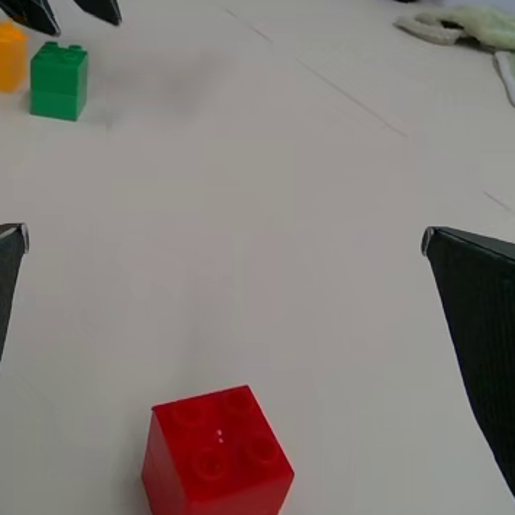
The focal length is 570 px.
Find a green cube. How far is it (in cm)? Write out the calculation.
Position in the image: (58, 70)
Edge pixels: (57, 117), (60, 48)
Size in the image = √((60 − 57)² + (117 − 48)²) = 69 px
Actual size ≈ 4.3 cm
Distance from the camera = focal length × actual size ÷ size in the image = 570 × 4.3 ÷ 69 = 35.5 cm
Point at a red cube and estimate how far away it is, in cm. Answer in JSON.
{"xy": [216, 476], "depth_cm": 14.5}
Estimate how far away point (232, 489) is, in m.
0.144
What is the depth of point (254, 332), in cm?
23.6
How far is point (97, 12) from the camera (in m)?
0.423
